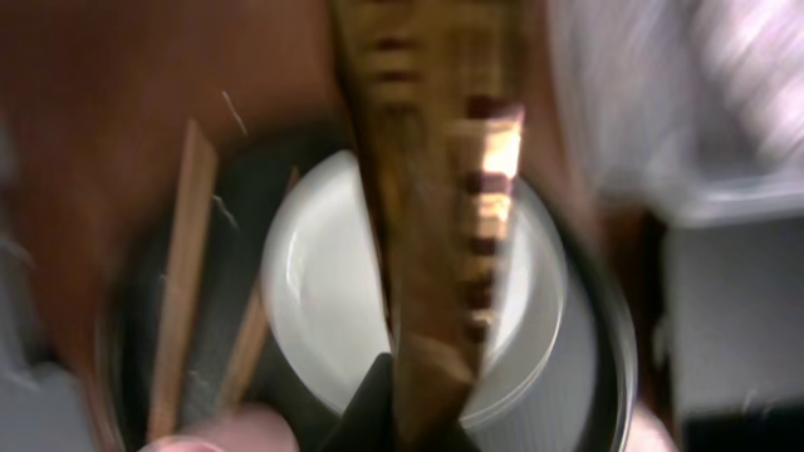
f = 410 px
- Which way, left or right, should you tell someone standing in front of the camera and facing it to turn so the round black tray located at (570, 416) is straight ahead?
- Left
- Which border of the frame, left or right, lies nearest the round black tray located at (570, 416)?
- Right
